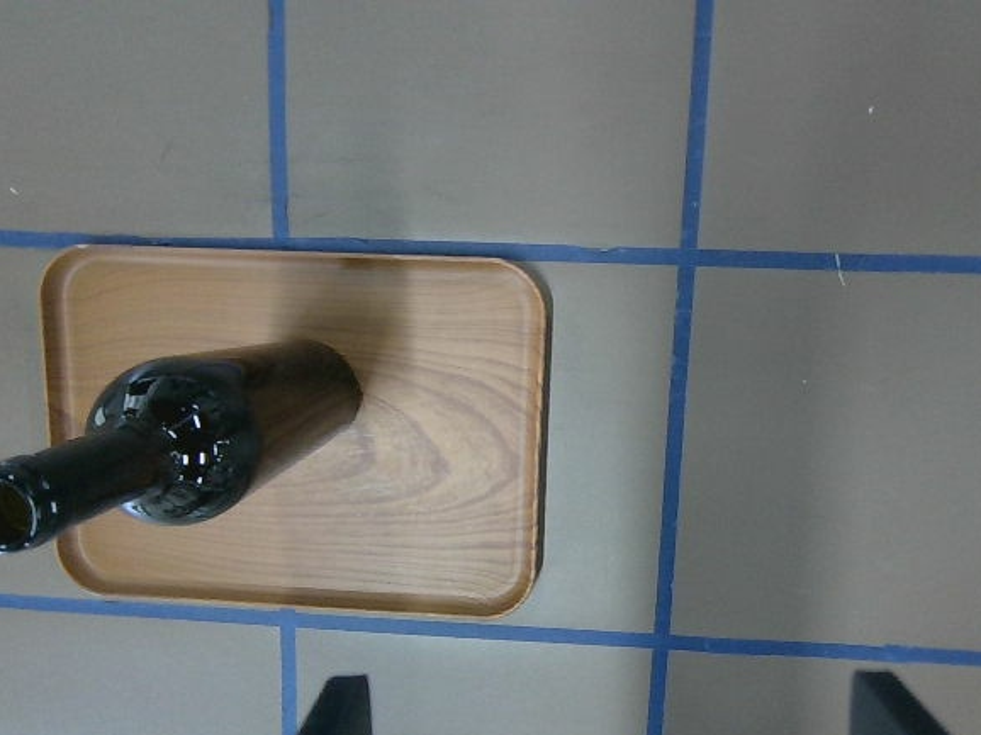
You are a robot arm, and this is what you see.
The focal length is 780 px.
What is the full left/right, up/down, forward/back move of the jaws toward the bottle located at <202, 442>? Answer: Left 150 mm, then up 28 mm, then forward 160 mm.
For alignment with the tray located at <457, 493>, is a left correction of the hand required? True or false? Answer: True.
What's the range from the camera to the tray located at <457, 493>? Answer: 486 mm.
